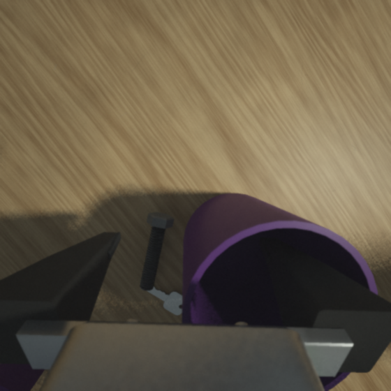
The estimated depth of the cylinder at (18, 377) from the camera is 7 inches.
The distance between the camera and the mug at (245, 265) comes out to 8 inches.
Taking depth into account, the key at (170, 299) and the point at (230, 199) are 4 inches apart.
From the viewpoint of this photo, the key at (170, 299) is 8 inches away.
